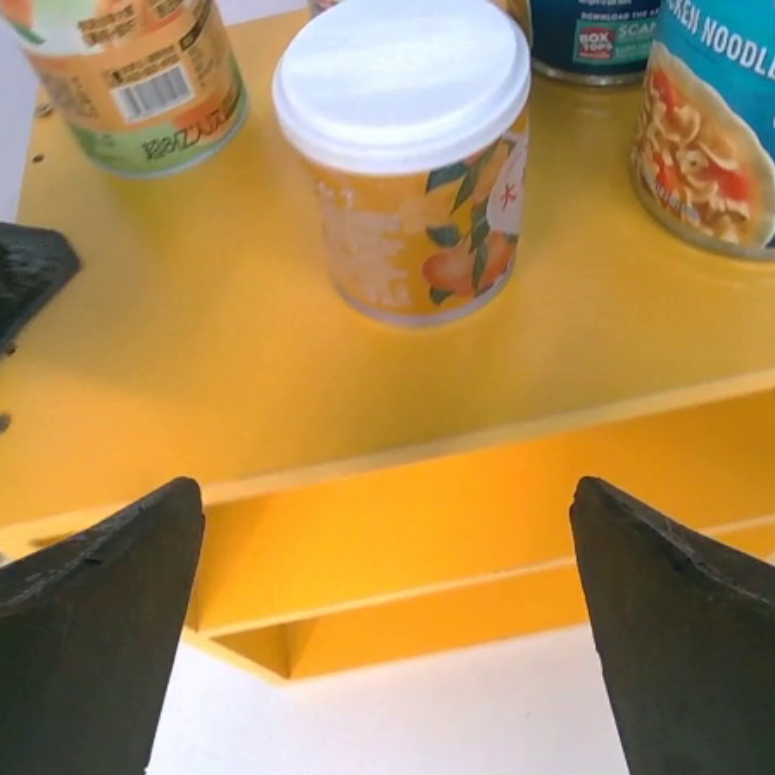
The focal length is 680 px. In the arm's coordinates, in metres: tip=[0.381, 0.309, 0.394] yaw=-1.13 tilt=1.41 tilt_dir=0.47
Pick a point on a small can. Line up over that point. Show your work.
Small can: at (140, 73)
Where the gripper would land: (459, 696)
Offset right in the image: about -0.088 m
Offset up in the image: about 0.163 m
Image right, in the arm's axes = (cos(yaw), sin(yaw)) = (cos(-1.13), sin(-1.13)) = (0.427, -0.904)
Image up, in the arm's axes = (-sin(yaw), cos(yaw)) = (0.904, 0.427)
Move = offset right * image right + offset up * image up = -0.088 * (0.427, -0.904) + 0.163 * (0.904, 0.427) = (0.110, 0.149) m
Goal = tip + move = (0.381, 0.309) + (0.110, 0.149) = (0.491, 0.458) m
Length of the move = sqrt(0.110^2 + 0.149^2) = 0.185 m
Lined up before the move (within 0.02 m)? 0.185 >= 0.02, so no
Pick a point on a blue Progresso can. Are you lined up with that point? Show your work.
Blue Progresso can: at (589, 42)
Where the gripper would land: (459, 696)
Offset right in the image: about 0.072 m
Offset up in the image: about 0.181 m
Image right, in the arm's axes = (cos(yaw), sin(yaw)) = (cos(-1.13), sin(-1.13)) = (0.427, -0.904)
Image up, in the arm's axes = (-sin(yaw), cos(yaw)) = (0.904, 0.427)
Move = offset right * image right + offset up * image up = 0.072 * (0.427, -0.904) + 0.181 * (0.904, 0.427) = (0.194, 0.012) m
Goal = tip + move = (0.381, 0.309) + (0.194, 0.012) = (0.575, 0.321) m
Length of the move = sqrt(0.194^2 + 0.012^2) = 0.194 m
Lined up (within 0.02 m)? 0.194 >= 0.02, so no
